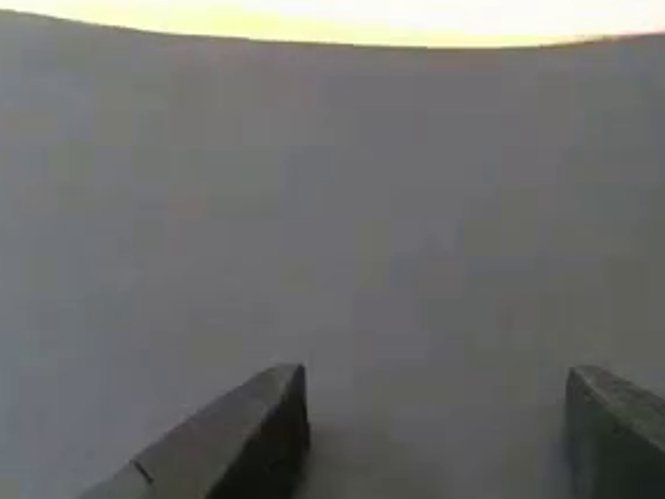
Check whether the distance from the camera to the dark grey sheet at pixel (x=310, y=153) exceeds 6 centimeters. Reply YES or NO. YES
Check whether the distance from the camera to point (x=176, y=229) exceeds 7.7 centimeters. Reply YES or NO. YES
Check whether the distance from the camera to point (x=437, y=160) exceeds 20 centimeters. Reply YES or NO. NO
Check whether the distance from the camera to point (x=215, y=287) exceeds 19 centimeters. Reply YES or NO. NO
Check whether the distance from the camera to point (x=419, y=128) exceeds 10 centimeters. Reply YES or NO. YES
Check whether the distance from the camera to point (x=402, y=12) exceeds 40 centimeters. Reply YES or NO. NO
